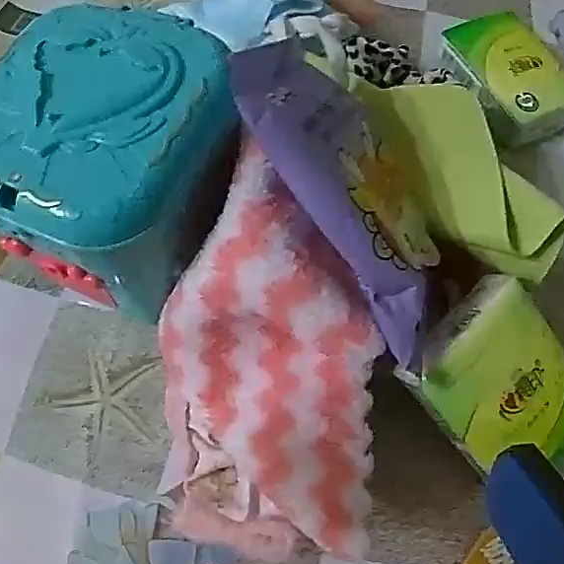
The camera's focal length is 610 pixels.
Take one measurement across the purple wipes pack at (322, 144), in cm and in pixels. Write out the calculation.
Physical size ≈ 8.3 cm
Edges: (260, 47), (424, 303)
Apparent size = √((424 − 260)² + (303 − 47)²) = 304 px
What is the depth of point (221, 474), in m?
0.186
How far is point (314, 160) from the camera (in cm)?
14.7
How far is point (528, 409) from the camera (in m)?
0.174
